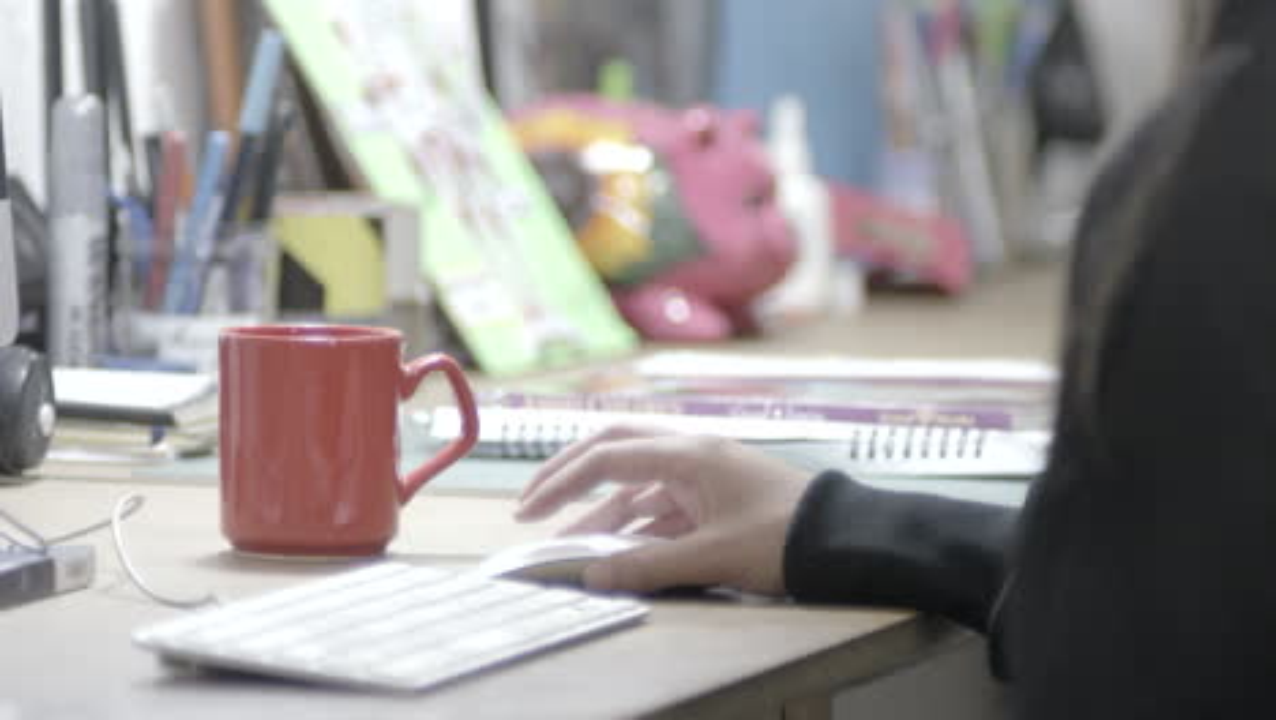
How far would I have to move to get from the spiral notebook at (762, 429) to the white keyboard at (385, 628) in a straight line, in metres? 0.51 m
Could you check which is nearer to the camera, the spiral notebook at (762, 429) or the white keyboard? The white keyboard
Would the pen at (252, 126) be farther from the viewpoint than the red ceramic mug? Yes
Tell me the distance from the camera to the spot at pixel (437, 255). (in metres) 2.15 m
what depth is the spot at pixel (966, 579) at
(in metres) 1.37 m
